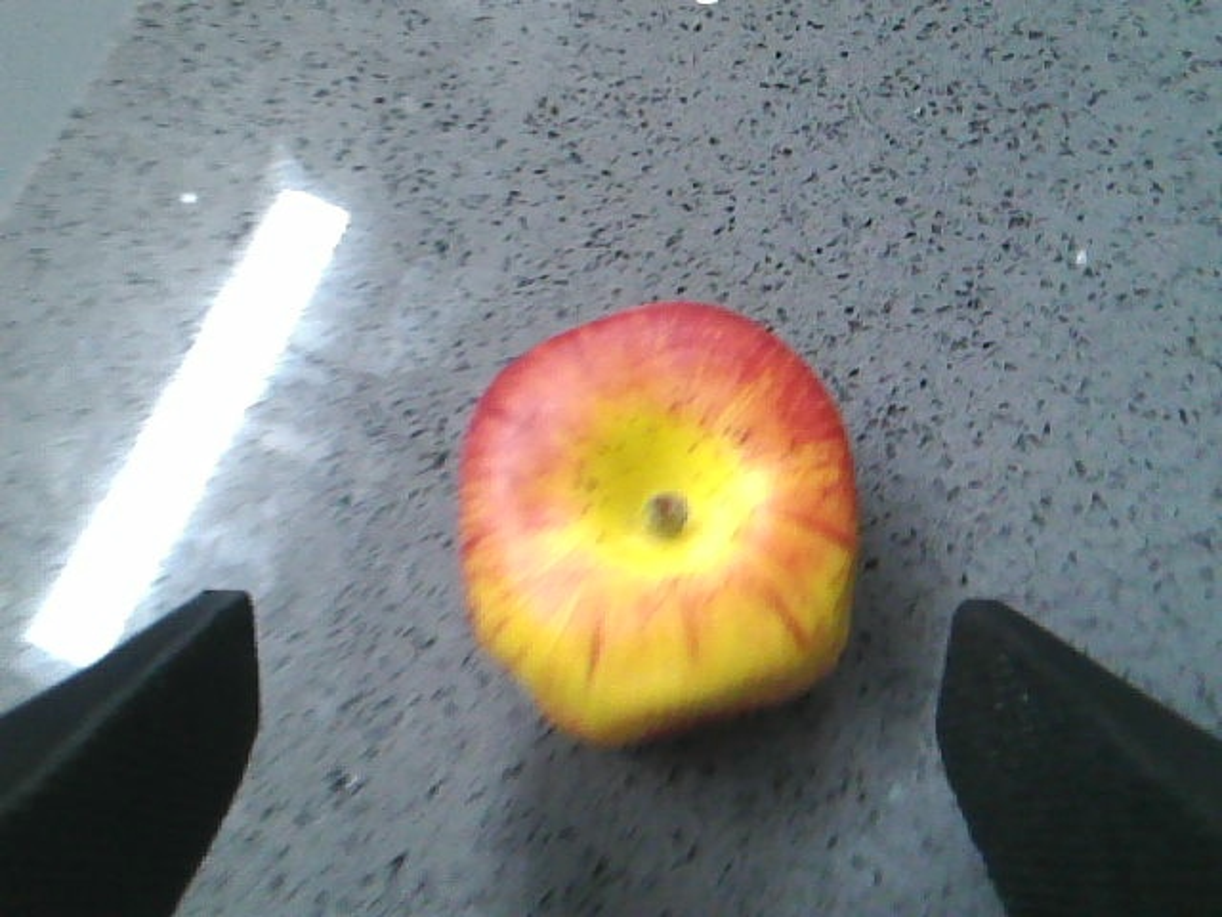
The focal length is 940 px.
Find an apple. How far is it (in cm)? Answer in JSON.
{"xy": [659, 495], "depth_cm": 14.4}
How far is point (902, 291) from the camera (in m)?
0.22
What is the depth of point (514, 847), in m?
0.19
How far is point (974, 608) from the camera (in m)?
0.11
